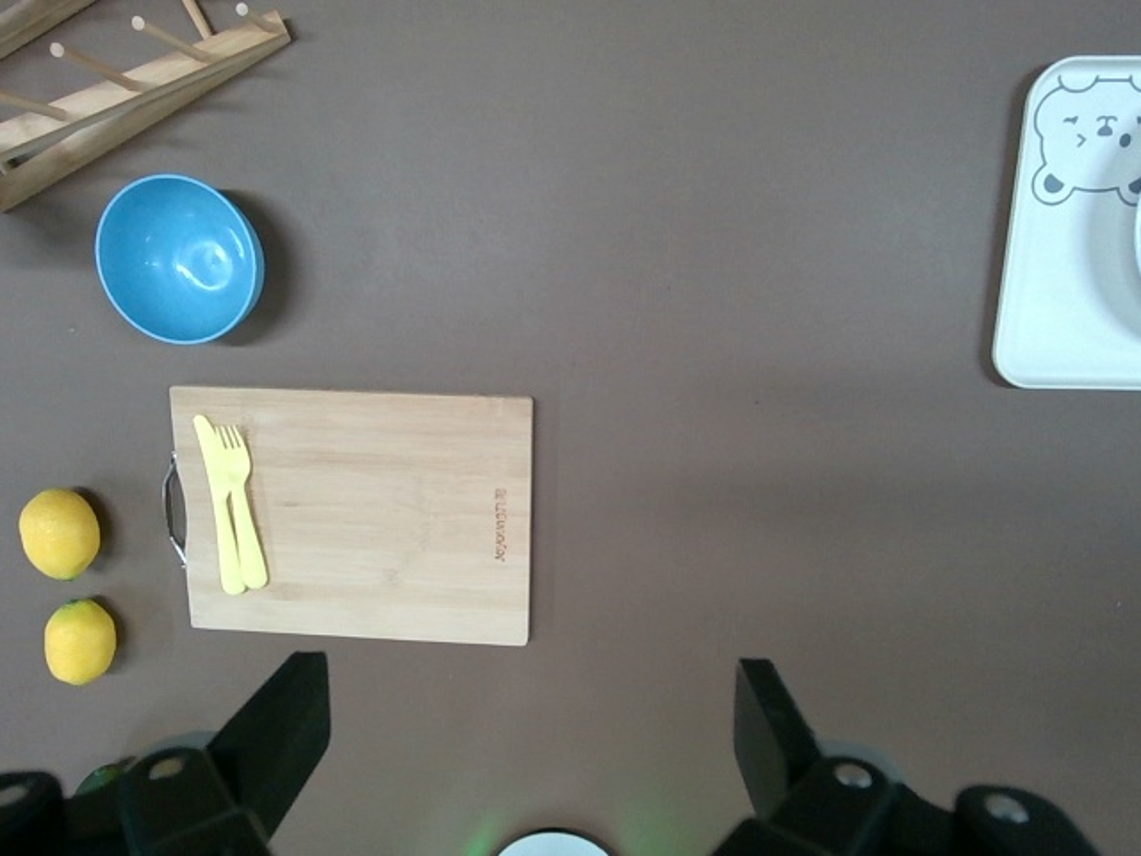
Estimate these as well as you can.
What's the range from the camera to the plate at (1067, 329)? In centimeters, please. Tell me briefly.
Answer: I'd say 59.4 cm.
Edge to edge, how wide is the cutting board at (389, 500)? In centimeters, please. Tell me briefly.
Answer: 32.2 cm, roughly.
